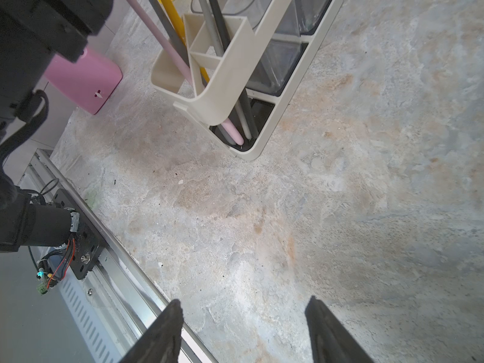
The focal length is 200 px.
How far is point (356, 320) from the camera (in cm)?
17.9
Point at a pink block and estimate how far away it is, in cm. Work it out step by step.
Pixel: (87, 80)
Opposite edges: (66, 96), (98, 53)
Span in pixels = √((98 − 66)² + (96 − 53)²) = 54 px
Physical span ≈ 10.3 cm
Distance from the camera = focal length × physical span ÷ span in pixels = 200 × 10.3 ÷ 54 = 38.1 cm
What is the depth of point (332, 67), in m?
0.24
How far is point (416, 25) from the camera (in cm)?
21.4
